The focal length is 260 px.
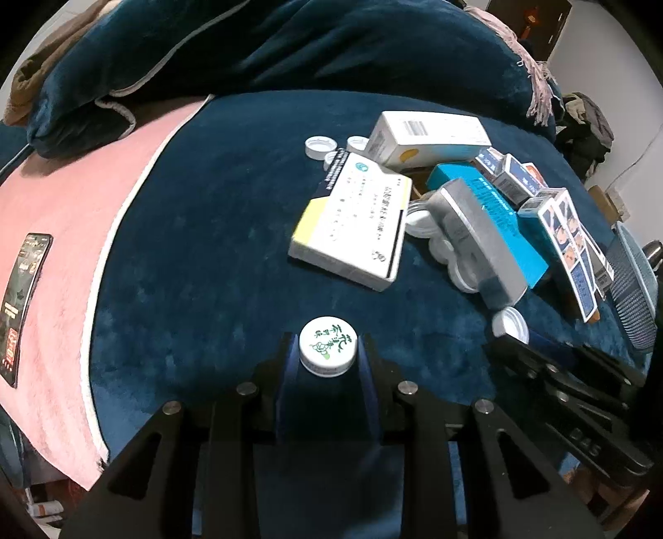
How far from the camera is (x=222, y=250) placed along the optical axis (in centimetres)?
17.6

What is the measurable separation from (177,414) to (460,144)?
0.246 meters

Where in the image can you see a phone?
(23, 307)

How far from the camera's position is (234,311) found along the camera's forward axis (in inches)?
6.00

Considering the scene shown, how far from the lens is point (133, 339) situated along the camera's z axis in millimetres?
128

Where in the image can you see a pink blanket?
(62, 232)

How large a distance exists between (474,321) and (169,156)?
0.346 m

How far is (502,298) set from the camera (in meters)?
0.151

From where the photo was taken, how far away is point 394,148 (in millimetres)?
166

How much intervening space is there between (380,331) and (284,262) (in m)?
0.081

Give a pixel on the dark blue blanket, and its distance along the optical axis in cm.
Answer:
(199, 232), 18.1 cm

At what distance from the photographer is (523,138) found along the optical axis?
1.587 ft

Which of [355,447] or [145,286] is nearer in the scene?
[355,447]

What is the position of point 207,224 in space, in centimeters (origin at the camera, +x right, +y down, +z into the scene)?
(-9.9, -4.2, 18.6)

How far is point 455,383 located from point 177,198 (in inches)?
10.68

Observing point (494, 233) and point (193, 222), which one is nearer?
point (494, 233)

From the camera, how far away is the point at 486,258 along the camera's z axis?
0.490ft

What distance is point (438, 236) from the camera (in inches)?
6.91

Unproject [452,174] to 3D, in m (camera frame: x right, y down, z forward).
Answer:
(0.100, -0.084, 0.182)

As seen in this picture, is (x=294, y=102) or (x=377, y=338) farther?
(x=294, y=102)
